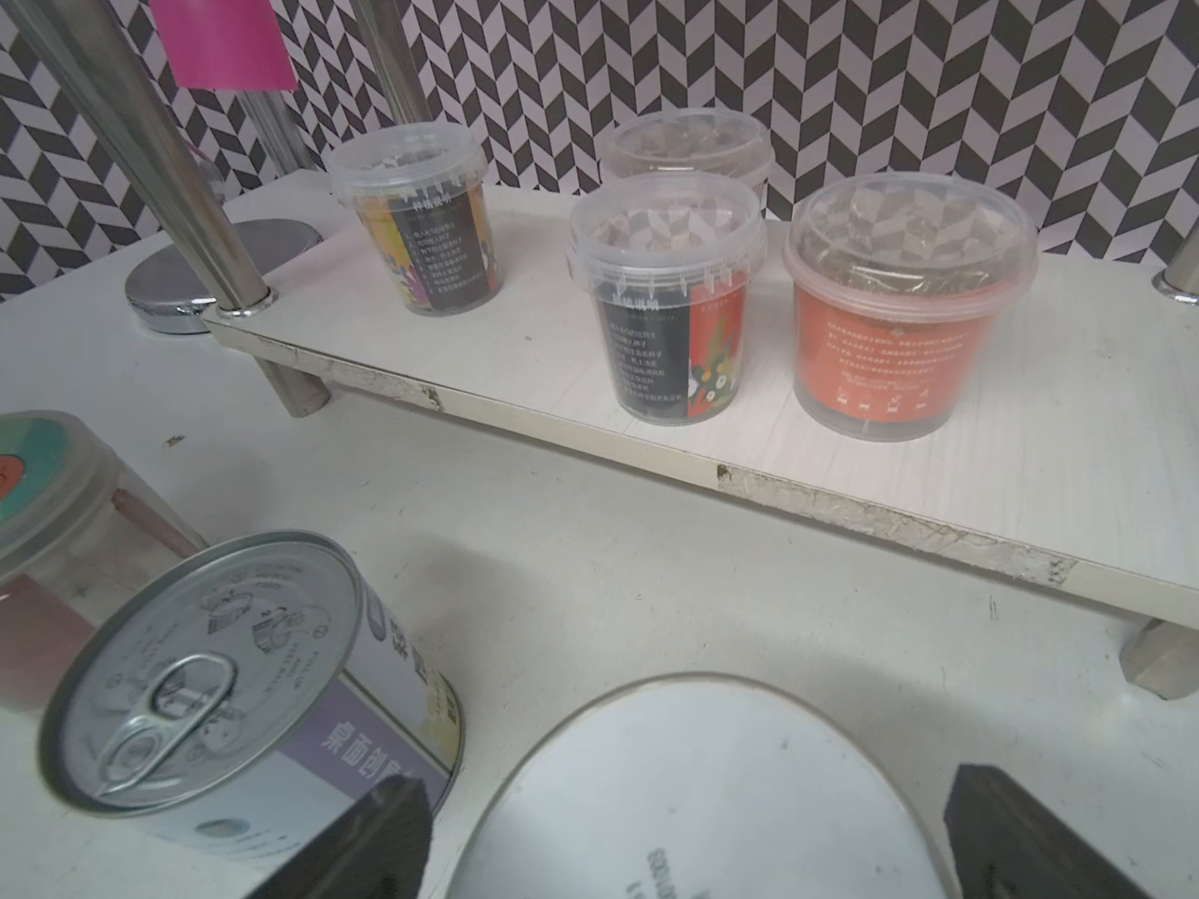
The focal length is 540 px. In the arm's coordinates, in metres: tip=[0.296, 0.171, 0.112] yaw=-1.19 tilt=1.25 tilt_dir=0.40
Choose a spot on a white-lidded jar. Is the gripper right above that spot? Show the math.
White-lidded jar: pixel (687, 829)
Spot straight below the gripper: (683, 796)
Gap right in the picture: about 0.001 m
Gap up in the picture: about -0.005 m
Picture right, in the arm's axes = (cos(yaw), sin(yaw)) = (cos(-1.19), sin(-1.19)) = (0.372, -0.928)
Picture up, in the arm's axes = (-sin(yaw), cos(yaw)) = (0.928, 0.372)
Move = gap right * picture right + gap up * picture up = 0.001 * (0.372, -0.928) + (-0.005) * (0.928, 0.372) = (-0.004, -0.003) m
Target = tip + move = (0.296, 0.171) + (-0.004, -0.003) = (0.292, 0.168) m
Length of the move = sqrt((-0.004)^2 + (-0.003)^2) = 0.005 m
Lined up (within 0.02 m)? 0.005 < 0.02, so yes
